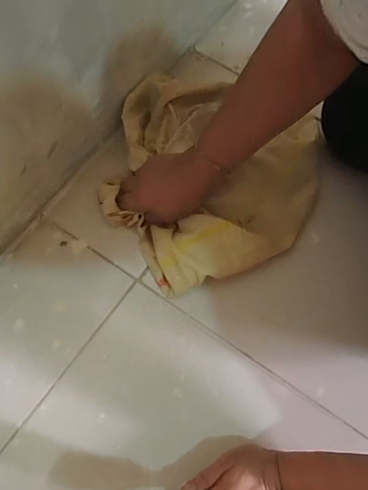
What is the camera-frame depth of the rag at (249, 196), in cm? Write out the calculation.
Opposite edges: (167, 75), (167, 295)
Physical size across the line of sight ≈ 31.4 cm
Size in the image = 295 − 75 = 220 px
Focal length ≈ 370 px
Depth = focal length × physical size ÷ size in the image = 370 × 31.4 ÷ 220 = 52.8 cm
